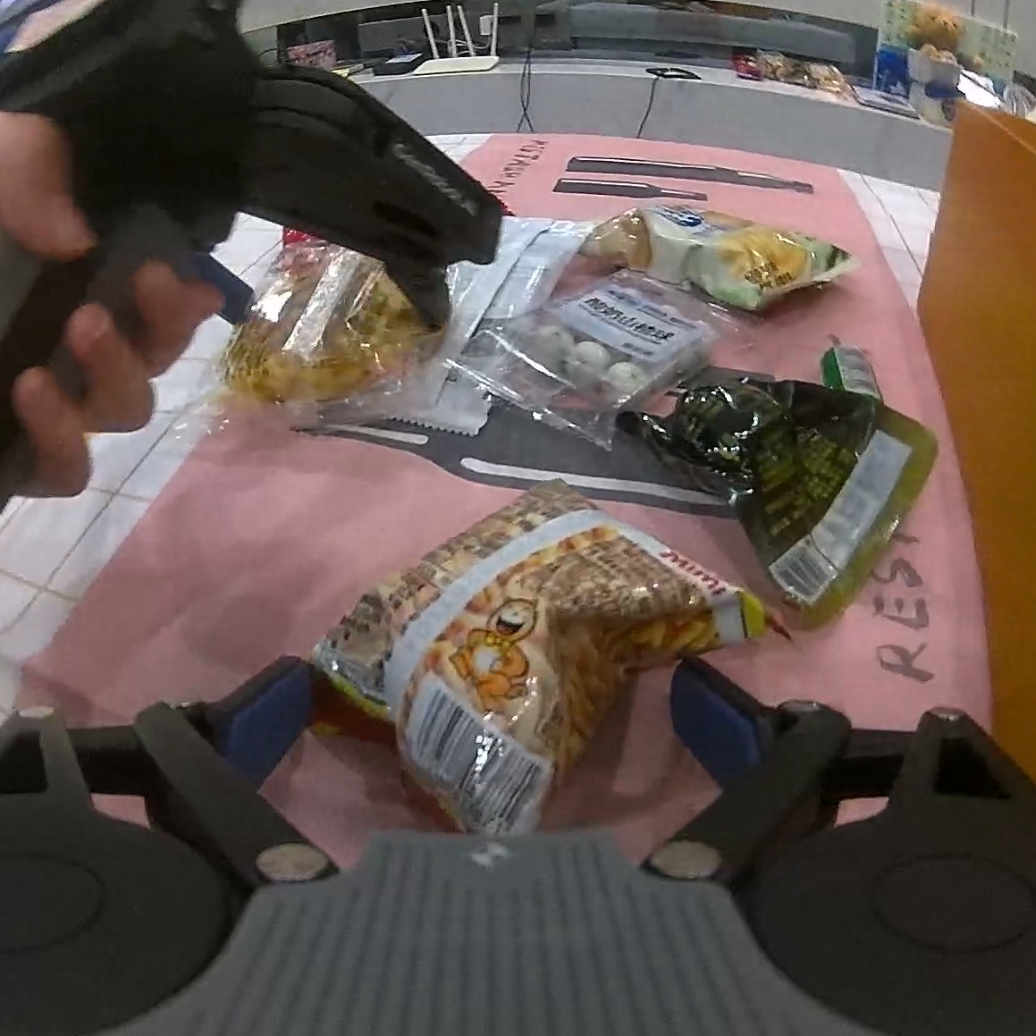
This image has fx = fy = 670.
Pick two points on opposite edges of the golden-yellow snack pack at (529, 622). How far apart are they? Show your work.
Actual size ~ 4.5 cm
Edges: (457, 537), (606, 712)
Size in the image = sqrt((606 - 457)**2 + (712 - 537)**2) = 230 px
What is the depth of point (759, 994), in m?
0.040
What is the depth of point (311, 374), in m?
0.223
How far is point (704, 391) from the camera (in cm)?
20.1
